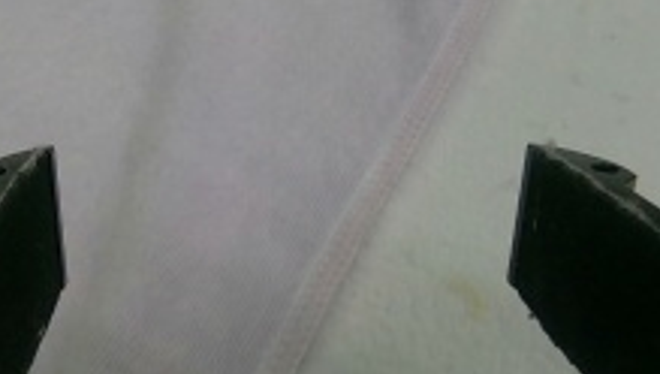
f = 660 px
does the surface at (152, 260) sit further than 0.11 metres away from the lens Yes
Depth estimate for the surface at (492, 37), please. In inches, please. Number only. 7.8
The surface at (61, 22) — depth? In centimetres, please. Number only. 19.5
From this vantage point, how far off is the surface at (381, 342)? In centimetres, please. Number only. 14.3
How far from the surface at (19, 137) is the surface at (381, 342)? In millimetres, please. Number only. 109
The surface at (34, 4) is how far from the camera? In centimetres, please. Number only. 20.0
